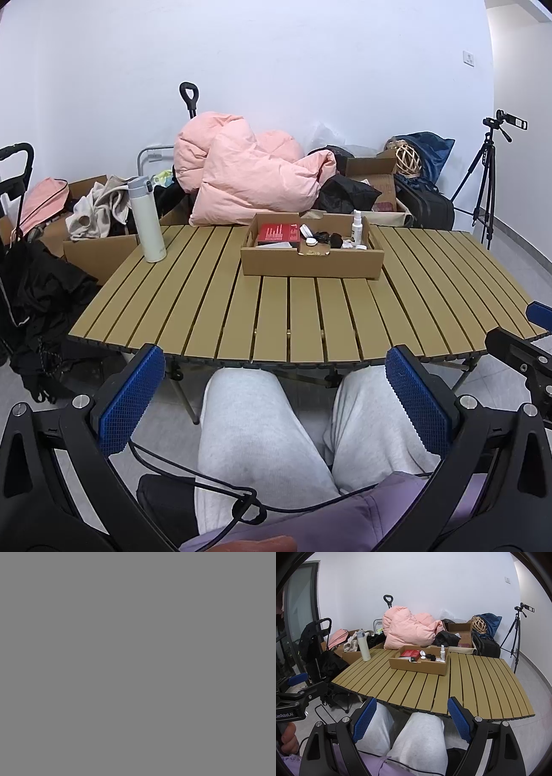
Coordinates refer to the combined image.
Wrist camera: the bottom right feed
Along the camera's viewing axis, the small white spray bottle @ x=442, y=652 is 59.3 cm out.
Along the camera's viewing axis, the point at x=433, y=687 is 44.2 cm out.
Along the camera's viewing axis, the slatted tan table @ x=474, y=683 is 43.2 cm out.
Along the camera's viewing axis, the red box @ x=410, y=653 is 67.1 cm out.
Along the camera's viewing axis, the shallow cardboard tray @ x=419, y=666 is 52.9 cm out.
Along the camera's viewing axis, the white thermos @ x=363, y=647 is 66.9 cm out.
